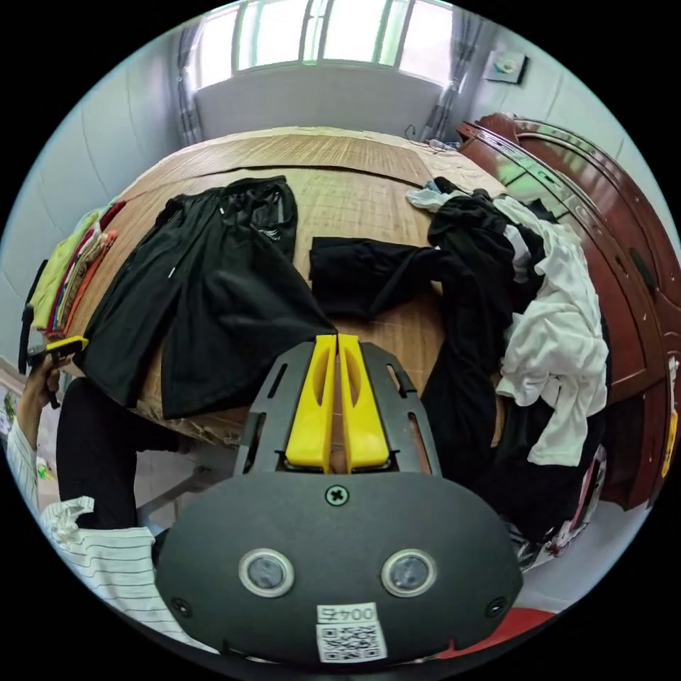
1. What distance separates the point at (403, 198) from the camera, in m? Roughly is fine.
0.47 metres
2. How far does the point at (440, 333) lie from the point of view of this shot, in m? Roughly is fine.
0.30 metres
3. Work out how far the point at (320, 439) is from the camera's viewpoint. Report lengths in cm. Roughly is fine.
6 centimetres
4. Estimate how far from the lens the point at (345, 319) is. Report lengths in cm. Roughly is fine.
29 centimetres
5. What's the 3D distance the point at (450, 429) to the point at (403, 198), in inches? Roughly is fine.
23 inches
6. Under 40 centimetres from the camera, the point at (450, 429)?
yes
